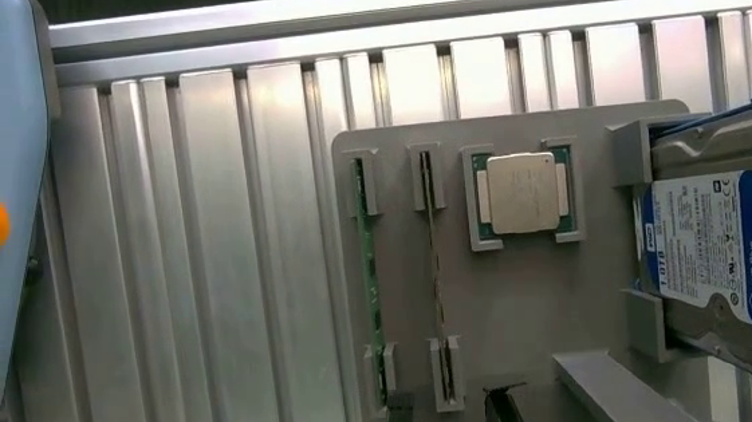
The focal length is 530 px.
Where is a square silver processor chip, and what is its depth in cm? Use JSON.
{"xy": [523, 180], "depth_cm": 29.0}
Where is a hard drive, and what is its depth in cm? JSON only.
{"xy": [737, 235], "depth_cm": 20.4}
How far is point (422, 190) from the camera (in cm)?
28.1
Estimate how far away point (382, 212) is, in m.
0.303
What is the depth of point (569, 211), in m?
0.294
